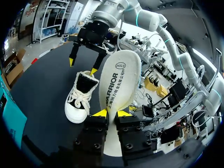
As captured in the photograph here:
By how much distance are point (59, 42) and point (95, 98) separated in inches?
79.57

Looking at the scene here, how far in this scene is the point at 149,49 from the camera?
1.253 meters

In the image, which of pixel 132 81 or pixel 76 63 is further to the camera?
pixel 76 63

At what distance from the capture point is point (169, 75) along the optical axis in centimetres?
499.4

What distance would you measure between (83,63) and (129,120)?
0.496 meters

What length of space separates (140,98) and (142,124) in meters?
0.821

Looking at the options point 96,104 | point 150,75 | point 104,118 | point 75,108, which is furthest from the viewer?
point 150,75

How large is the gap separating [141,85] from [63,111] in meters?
2.169

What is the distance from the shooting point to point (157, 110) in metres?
1.106

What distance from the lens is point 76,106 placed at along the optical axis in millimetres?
214

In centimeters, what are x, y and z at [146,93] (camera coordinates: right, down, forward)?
(102.5, 34.3, 204.6)

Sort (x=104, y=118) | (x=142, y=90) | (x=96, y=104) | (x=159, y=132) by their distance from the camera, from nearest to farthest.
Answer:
1. (x=104, y=118)
2. (x=96, y=104)
3. (x=159, y=132)
4. (x=142, y=90)

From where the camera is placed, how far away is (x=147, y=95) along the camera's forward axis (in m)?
2.004

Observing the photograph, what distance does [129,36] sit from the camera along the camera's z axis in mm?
3914

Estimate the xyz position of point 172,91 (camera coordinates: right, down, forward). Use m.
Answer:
(1.268, 0.204, 1.176)

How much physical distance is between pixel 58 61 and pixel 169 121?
4.140 feet

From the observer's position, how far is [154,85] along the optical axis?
216.1cm

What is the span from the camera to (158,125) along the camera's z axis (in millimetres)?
764

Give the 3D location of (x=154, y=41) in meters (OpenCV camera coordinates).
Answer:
(2.462, -2.406, 3.368)

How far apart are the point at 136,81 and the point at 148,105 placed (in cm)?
189.7

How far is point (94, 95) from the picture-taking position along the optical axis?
13.73 inches

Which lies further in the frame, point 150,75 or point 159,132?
point 150,75

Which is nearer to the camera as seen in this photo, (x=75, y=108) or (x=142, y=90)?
(x=75, y=108)
